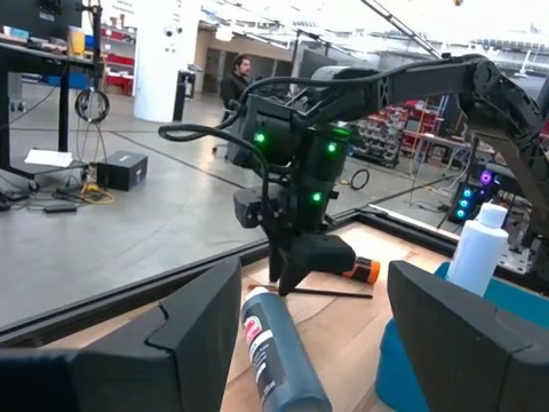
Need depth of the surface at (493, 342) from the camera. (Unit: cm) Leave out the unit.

6

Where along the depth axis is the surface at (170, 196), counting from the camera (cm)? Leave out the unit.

324

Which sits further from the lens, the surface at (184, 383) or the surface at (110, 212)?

surface at (110, 212)

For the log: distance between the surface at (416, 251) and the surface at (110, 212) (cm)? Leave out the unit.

247

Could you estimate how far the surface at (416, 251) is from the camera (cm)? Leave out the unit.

75

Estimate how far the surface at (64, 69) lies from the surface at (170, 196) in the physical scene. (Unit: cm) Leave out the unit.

124

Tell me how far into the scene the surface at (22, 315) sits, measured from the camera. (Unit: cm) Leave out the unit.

158

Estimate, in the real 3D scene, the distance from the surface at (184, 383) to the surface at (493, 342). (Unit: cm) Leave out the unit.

5

